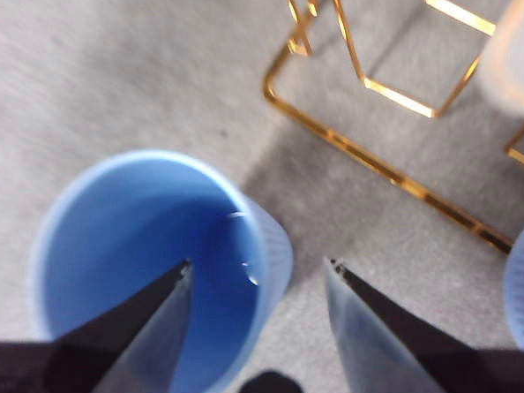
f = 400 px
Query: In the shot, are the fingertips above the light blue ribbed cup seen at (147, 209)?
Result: no
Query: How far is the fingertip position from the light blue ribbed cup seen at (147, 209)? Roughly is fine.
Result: about 0.08 m
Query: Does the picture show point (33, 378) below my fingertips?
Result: yes
